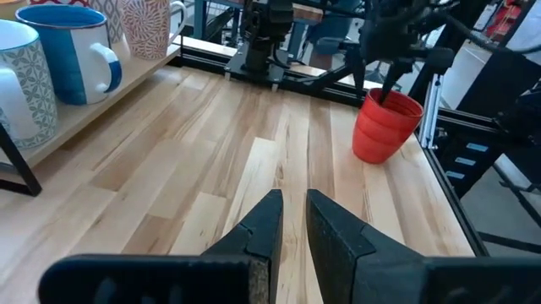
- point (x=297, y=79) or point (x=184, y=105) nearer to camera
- For point (x=297, y=79) versus point (x=184, y=105), closer to the camera is point (x=184, y=105).
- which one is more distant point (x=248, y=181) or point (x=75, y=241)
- Of point (x=248, y=181) and point (x=75, y=241), the more distant from the viewpoint is point (x=248, y=181).
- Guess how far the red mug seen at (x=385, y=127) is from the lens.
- The red mug seen at (x=385, y=127) is at a depth of 16.0 inches.
